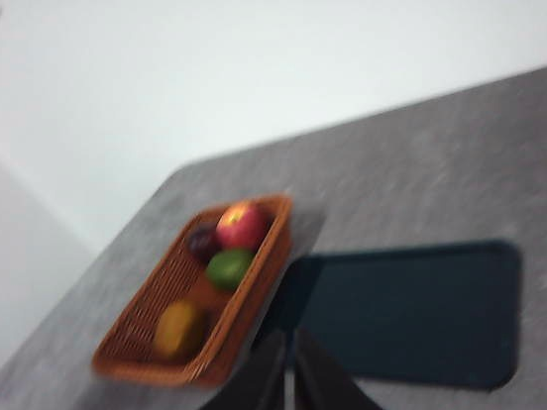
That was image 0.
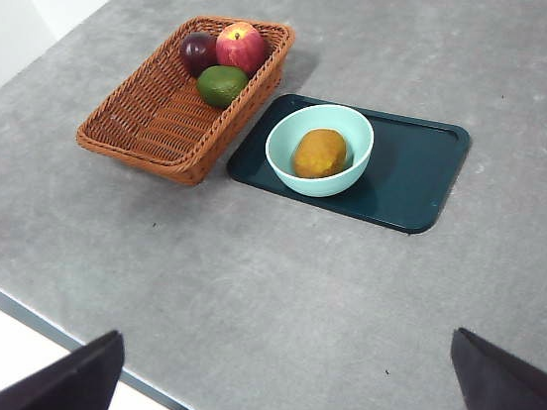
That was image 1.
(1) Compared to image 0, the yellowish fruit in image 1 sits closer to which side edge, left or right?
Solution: right
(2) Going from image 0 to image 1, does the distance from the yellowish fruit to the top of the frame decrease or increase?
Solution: decrease
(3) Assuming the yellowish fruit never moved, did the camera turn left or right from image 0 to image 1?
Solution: left
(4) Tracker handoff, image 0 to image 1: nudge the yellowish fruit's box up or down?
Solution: up
